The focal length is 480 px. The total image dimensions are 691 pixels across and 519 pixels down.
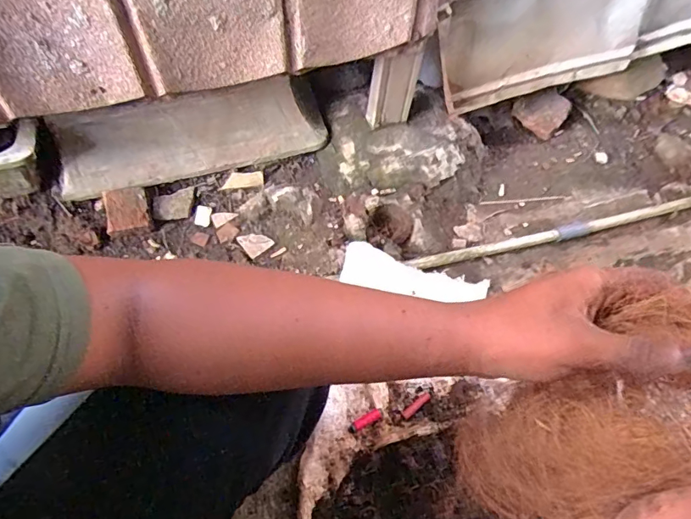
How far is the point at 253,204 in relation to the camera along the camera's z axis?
0.918 meters

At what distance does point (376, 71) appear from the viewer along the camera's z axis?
0.803 meters

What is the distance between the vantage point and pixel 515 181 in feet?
3.423

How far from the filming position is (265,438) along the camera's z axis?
44.8 cm

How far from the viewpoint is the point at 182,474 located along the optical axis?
431 mm

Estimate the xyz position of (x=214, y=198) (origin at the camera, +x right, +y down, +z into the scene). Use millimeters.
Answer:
(-256, -119, 932)

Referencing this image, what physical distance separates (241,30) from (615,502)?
2.069 ft

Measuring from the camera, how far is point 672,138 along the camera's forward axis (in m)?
1.124

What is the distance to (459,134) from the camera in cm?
96.2

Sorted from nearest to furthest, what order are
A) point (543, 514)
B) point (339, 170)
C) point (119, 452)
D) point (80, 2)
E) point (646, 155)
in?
point (543, 514), point (119, 452), point (80, 2), point (339, 170), point (646, 155)

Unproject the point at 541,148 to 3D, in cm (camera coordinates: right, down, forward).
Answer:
(43.5, -24.5, 109.1)

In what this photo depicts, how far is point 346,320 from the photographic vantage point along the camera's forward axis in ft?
1.086

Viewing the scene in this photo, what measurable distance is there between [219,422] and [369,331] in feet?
0.653

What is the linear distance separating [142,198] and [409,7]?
557 millimetres

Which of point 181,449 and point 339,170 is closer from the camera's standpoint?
point 181,449

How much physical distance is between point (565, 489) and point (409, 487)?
1.406 ft

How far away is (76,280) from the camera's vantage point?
0.308 metres

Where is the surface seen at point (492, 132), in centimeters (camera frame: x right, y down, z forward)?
(33.5, -28.9, 112.1)

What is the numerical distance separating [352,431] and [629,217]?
0.702 metres

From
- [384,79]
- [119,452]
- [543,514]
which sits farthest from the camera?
[384,79]

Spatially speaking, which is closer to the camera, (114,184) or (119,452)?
(119,452)

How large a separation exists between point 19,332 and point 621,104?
1.274 m

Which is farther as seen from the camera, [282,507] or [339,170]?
[339,170]
